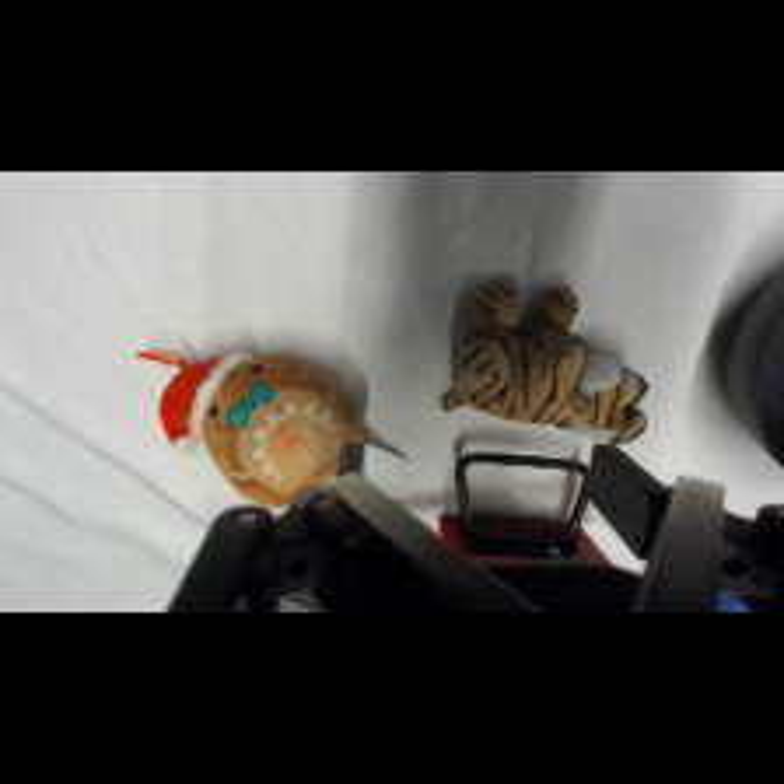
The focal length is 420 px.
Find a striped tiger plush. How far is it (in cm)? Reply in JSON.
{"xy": [537, 372], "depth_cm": 26.7}
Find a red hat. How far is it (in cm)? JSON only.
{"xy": [183, 404], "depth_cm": 29.2}
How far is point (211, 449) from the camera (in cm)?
28.6
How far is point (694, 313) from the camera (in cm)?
31.1
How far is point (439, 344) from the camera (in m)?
0.323
